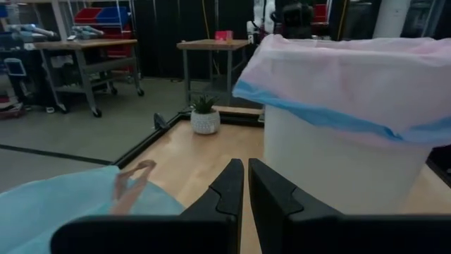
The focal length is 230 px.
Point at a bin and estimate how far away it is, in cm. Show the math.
Pixel: (85, 17)
Edges: (74, 16), (96, 15)
Apparent size = sqrt((96 - 74)^2 + (16 - 15)^2) = 22 px
Real size: about 42.8 cm
Distance = focal length * real size / apparent size = 230 * 42.8 / 22 = 447.5 cm
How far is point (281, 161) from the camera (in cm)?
30.6
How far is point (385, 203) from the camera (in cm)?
28.8
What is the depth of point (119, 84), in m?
4.72
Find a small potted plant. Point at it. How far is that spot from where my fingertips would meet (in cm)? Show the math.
Where the fingertips would meet: pixel (248, 168), depth: about 11.0 cm
Small potted plant: pixel (206, 122), depth: about 71.3 cm
Ahead = object depth - fingertip depth = 71.3 - 11.0 = 60.3 cm
Right of the fingertips: about -7.5 cm
Down from the fingertips: about -3.9 cm
Total distance = sqrt(ahead^2 + right^2 + down^2) = sqrt(60.3^2 + (-7.5)^2 + (-3.9)^2) = 60.9 cm
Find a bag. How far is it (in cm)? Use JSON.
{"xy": [365, 87], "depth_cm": 23.6}
